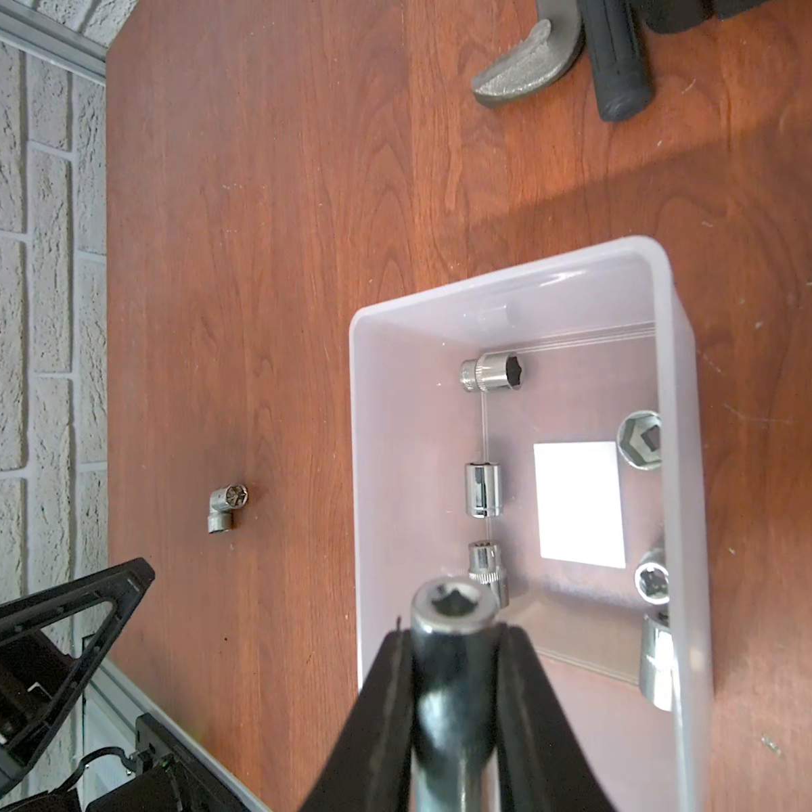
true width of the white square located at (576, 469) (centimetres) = 3.4
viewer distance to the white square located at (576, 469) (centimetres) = 18.5
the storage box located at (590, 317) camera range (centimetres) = 15.9
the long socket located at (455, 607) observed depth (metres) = 0.078
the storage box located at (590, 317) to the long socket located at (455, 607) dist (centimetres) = 11.1
